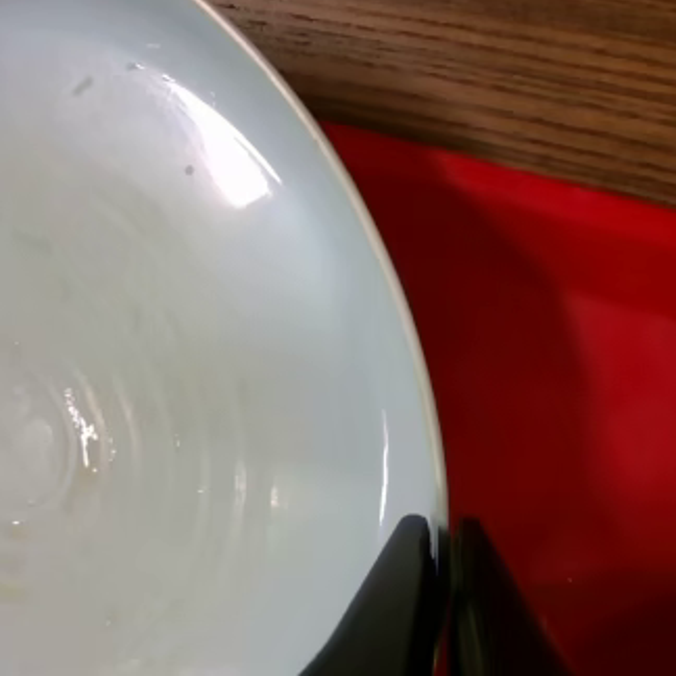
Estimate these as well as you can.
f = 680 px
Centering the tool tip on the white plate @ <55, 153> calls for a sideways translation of 6.6cm left.
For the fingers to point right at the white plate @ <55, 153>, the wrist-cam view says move up.
